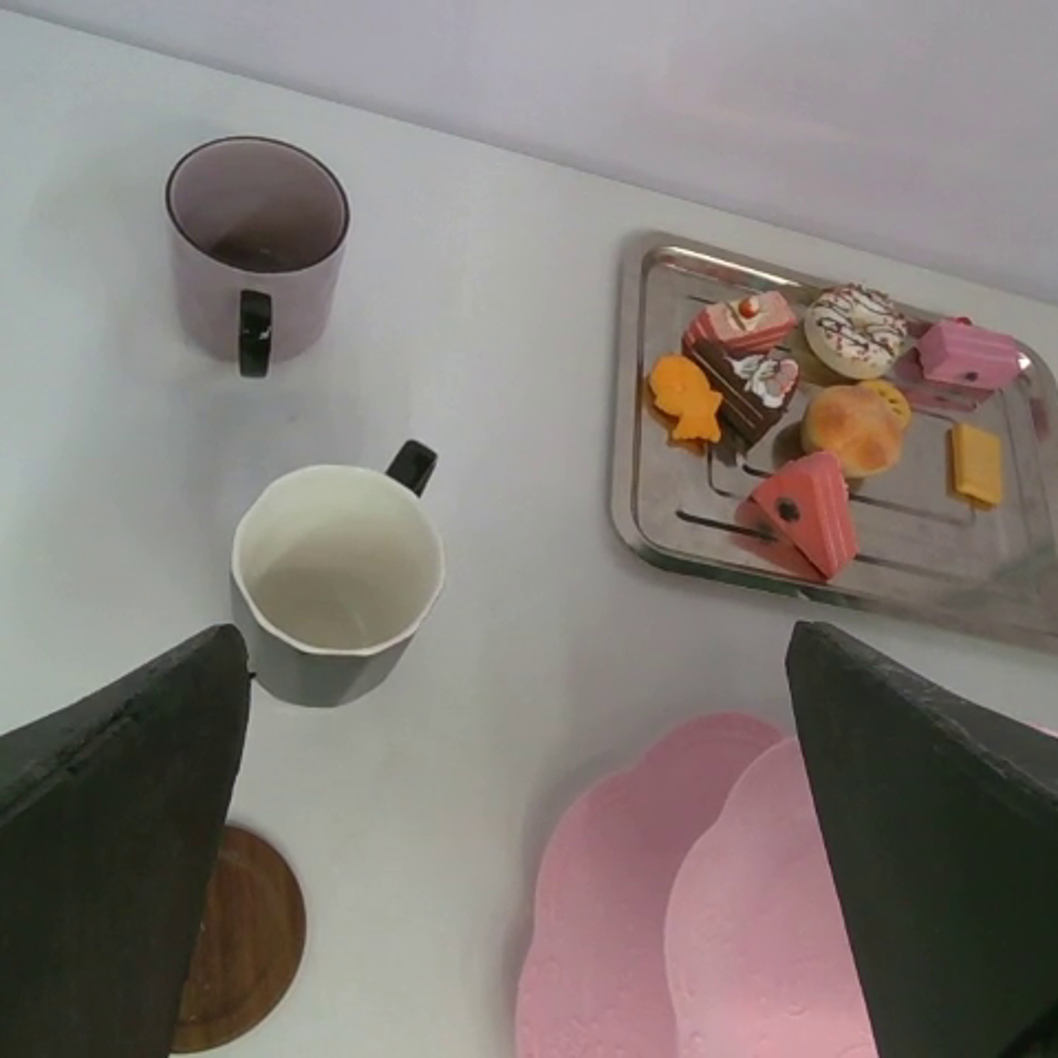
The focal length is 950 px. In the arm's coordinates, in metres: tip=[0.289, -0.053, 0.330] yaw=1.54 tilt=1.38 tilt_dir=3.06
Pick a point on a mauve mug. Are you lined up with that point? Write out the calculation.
Mauve mug: pixel (254, 197)
Going straight down, the gripper lands at: (316, 903)
Gap right in the picture: about -0.077 m
Gap up in the picture: about 0.351 m
Picture right, in the arm's axes = (cos(yaw), sin(yaw)) = (cos(1.54), sin(1.54)) = (0.031, 1.000)
Picture up, in the arm's axes = (-sin(yaw), cos(yaw)) = (-1.000, 0.031)
Move = gap right * picture right + gap up * picture up = -0.077 * (0.031, 1.000) + 0.351 * (-1.000, 0.031) = (-0.353, -0.066) m
New position = tip + move = (0.289, -0.053) + (-0.353, -0.066) = (-0.064, -0.119) m
Distance to move = sqrt((-0.353)^2 + (-0.066)^2) = 0.359 m
Lined up (within 0.02 m)? 0.359 >= 0.02, so no
